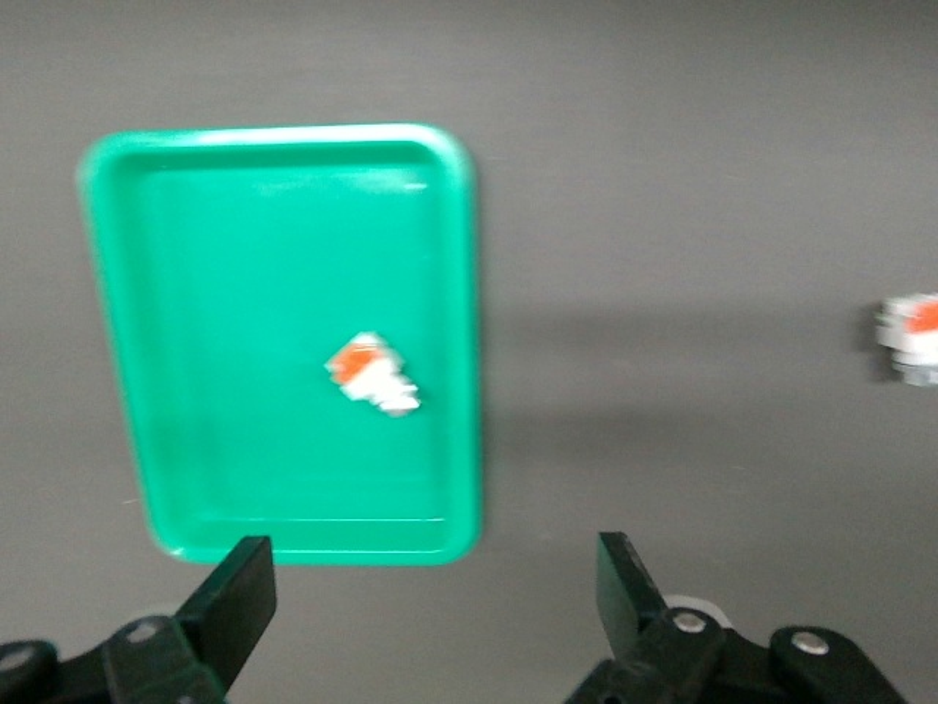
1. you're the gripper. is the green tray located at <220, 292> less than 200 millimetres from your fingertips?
no
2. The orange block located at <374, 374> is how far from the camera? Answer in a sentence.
The orange block located at <374, 374> has a depth from the camera of 411 millimetres.
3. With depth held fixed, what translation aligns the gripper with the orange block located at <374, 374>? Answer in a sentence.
Aiming the tool tip at the orange block located at <374, 374> without moving forward requires 62 millimetres to the left and 29 millimetres up.
